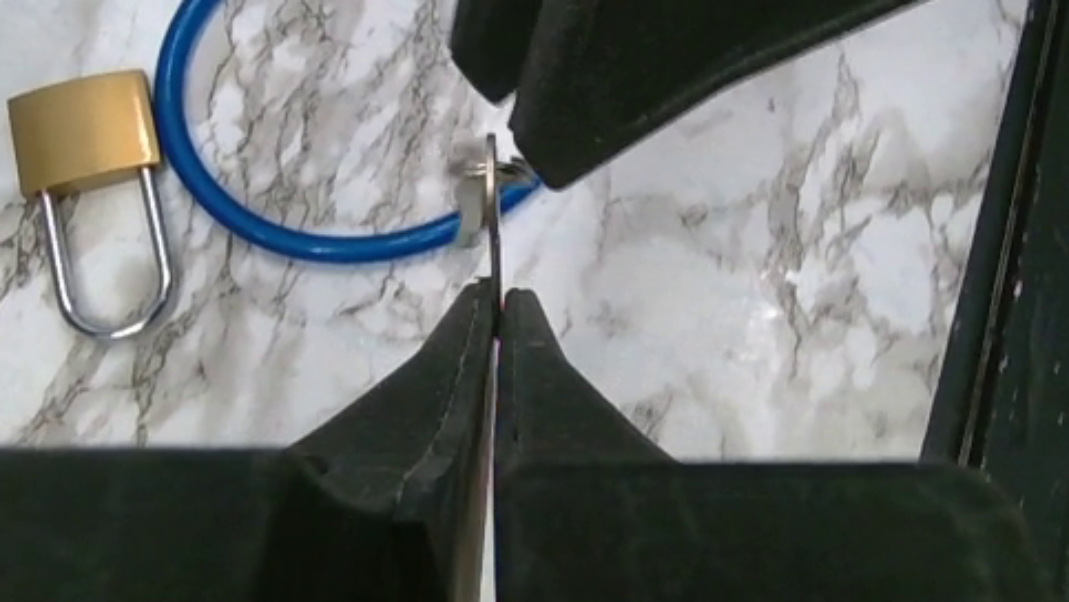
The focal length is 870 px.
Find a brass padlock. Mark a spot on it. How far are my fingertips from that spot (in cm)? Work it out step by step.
Where the fingertips would meet: pixel (499, 310), depth ~ 14.9 cm
Brass padlock: pixel (80, 133), depth ~ 36.0 cm
Forward = object depth - fingertip depth = 36.0 - 14.9 = 21.1 cm
Right of the fingertips ~ -18.4 cm
Down from the fingertips ~ -4.7 cm
Total distance = sqrt(forward**2 + right**2 + down**2) = sqrt(21.1**2 + (-18.4)**2 + (-4.7)**2) = 28.4 cm
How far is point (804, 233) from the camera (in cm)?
38.9
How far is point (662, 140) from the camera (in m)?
0.398
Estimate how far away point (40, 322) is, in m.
0.350
